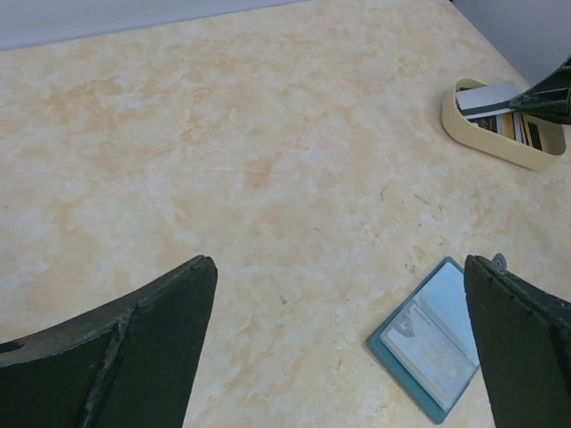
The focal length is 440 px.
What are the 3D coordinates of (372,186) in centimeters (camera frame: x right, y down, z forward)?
(10.8, -3.3, 52.6)

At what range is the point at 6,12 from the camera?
49.4 cm

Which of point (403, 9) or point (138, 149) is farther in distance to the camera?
point (403, 9)

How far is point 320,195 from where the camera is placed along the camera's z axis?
19.82 inches

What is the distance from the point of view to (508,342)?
105mm

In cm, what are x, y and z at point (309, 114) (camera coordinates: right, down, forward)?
(3.3, -12.9, 56.2)

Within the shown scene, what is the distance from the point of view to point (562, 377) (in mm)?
78

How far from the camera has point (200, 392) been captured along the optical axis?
378 mm

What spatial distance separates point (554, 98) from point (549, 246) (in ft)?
0.648

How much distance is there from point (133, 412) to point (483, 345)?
95 millimetres

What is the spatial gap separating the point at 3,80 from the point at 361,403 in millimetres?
491

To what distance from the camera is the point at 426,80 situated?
2.143 feet

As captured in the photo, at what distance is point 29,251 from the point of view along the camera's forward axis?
40.8cm

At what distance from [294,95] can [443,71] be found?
275mm

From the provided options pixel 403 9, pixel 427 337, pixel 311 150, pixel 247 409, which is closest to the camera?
pixel 247 409

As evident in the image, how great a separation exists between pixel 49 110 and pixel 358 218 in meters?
0.349

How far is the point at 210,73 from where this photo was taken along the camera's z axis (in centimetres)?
55.7

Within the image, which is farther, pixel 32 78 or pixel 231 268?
pixel 32 78

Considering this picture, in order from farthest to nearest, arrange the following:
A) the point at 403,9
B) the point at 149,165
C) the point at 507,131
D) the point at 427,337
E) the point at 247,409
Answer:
the point at 403,9 → the point at 507,131 → the point at 149,165 → the point at 427,337 → the point at 247,409

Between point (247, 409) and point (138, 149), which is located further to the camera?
point (138, 149)

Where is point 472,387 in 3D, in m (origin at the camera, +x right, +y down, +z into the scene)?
(0.193, 0.180, 0.427)

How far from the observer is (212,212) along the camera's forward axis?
464mm

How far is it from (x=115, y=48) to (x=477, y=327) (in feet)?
1.780
